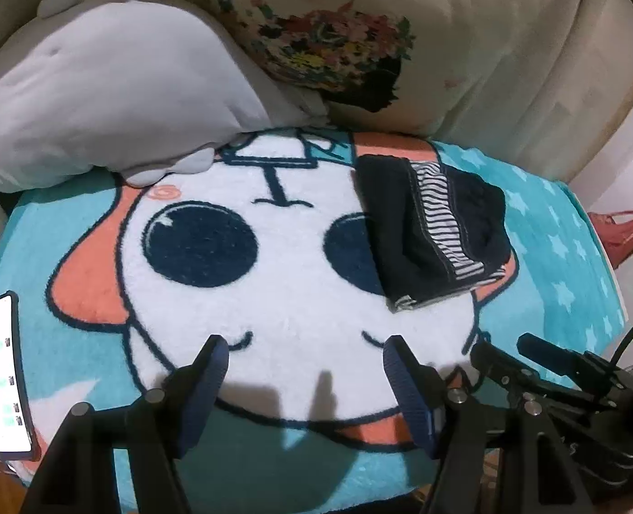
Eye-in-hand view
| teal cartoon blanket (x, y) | [263, 288] |
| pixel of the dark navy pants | [433, 229] |
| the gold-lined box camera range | No gold-lined box in this image. |
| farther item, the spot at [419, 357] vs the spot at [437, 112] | The spot at [437, 112]. |
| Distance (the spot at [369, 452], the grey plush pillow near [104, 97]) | 33.3 cm. |
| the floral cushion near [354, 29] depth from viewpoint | 17.8 cm. |
